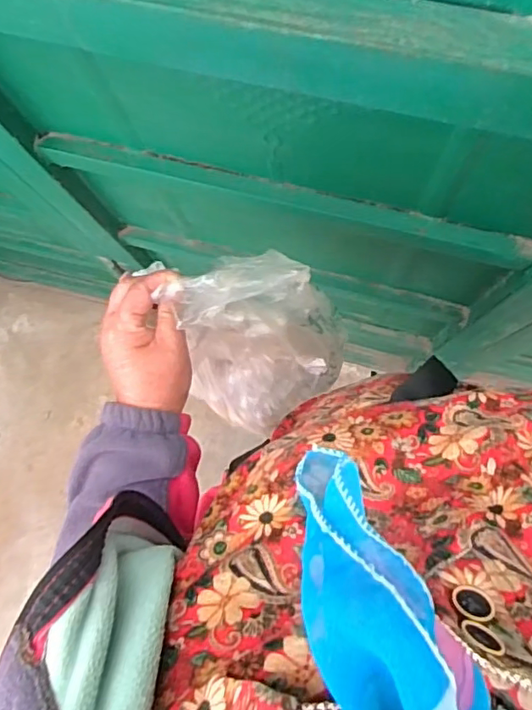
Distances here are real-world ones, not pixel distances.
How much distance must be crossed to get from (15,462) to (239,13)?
145.8cm

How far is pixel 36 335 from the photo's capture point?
163.5 cm

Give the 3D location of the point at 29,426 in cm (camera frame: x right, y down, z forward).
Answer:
(-64.8, 19.6, 154.6)

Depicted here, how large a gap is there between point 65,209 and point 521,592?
80.8 cm

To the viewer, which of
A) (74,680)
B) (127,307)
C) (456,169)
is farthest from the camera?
(456,169)

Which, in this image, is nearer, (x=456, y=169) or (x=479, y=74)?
(x=479, y=74)

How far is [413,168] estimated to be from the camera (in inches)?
20.10

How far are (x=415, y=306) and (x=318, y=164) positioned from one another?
15.61 inches

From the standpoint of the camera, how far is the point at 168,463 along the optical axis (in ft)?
1.419

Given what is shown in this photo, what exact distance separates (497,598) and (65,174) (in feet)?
2.285

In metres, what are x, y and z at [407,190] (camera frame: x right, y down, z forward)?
(0.140, -0.162, 0.556)

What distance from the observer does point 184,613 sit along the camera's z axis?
10.15 inches

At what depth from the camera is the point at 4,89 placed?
1.855 feet

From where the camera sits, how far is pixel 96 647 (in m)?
0.226

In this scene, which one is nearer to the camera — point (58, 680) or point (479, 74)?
point (58, 680)

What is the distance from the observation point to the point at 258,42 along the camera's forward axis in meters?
0.338

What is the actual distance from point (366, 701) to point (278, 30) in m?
0.330

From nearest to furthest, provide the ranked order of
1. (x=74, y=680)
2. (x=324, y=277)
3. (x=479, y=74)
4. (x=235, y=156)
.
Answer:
(x=74, y=680) < (x=479, y=74) < (x=235, y=156) < (x=324, y=277)

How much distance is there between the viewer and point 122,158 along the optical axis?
2.122ft

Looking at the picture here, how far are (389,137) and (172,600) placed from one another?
38.8 centimetres

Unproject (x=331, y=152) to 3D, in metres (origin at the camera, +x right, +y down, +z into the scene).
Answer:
(0.061, -0.188, 0.522)

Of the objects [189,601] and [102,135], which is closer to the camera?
[189,601]

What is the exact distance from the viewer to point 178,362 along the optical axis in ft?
1.458
